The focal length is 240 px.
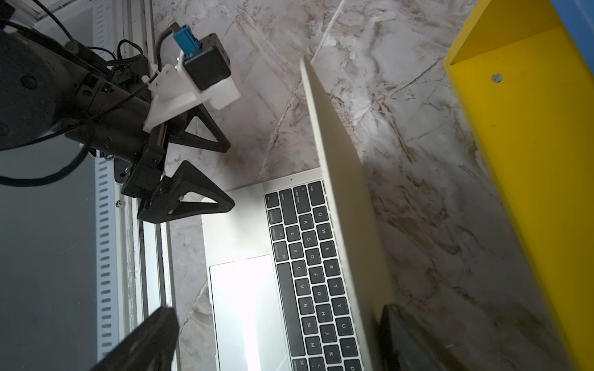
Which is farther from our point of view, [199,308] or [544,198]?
[199,308]

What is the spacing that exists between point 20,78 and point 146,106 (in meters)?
0.098

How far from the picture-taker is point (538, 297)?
0.253 meters

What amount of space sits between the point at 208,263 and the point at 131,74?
1.030 feet

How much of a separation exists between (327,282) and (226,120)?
245 mm

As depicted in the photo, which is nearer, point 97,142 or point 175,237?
point 97,142

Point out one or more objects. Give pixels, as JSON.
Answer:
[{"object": "lid", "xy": [339, 173]}]

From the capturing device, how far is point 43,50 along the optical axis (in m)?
0.129

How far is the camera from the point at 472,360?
0.837 ft

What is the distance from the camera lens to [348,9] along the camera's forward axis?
337mm

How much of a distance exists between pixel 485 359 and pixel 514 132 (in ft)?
0.697

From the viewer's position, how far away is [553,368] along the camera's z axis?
0.798 feet

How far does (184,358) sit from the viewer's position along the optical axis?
1.010 feet

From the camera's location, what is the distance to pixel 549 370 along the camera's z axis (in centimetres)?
24.4

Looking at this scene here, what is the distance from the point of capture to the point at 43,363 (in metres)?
0.344

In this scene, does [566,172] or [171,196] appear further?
[566,172]

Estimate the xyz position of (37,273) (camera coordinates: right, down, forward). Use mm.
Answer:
(-427, 136, 372)

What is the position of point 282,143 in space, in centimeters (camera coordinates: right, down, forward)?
(-2.0, -5.4, 32.6)
